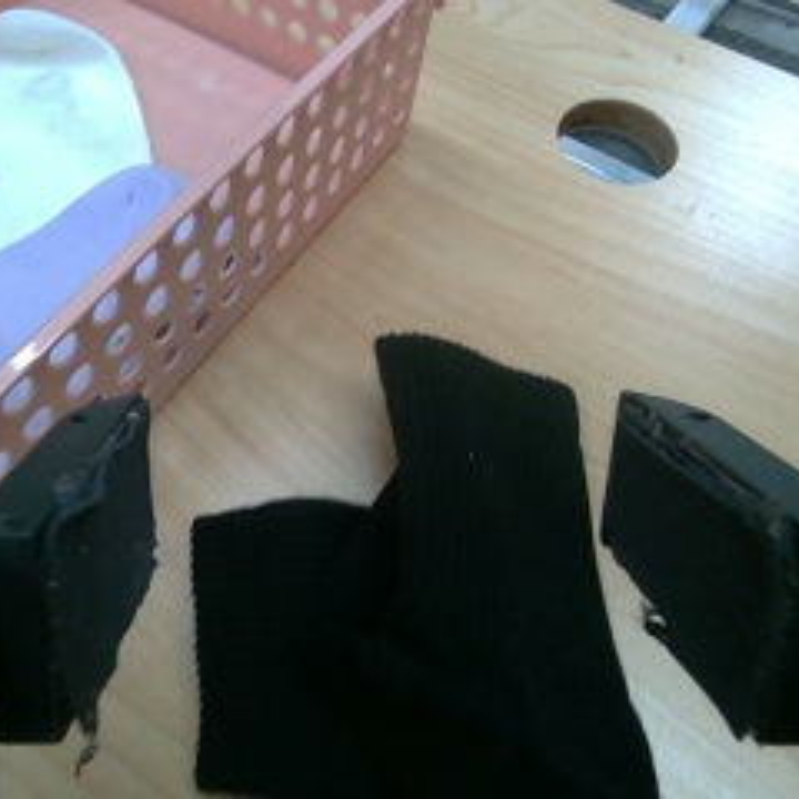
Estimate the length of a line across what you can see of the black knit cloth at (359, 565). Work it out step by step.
Real size ≈ 10.8 cm
Opposite edges: (194, 565), (594, 565)
Size in the image = 594 − 194 = 400 px
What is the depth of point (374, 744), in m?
0.170
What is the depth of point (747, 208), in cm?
28.4
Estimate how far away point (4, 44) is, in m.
0.307
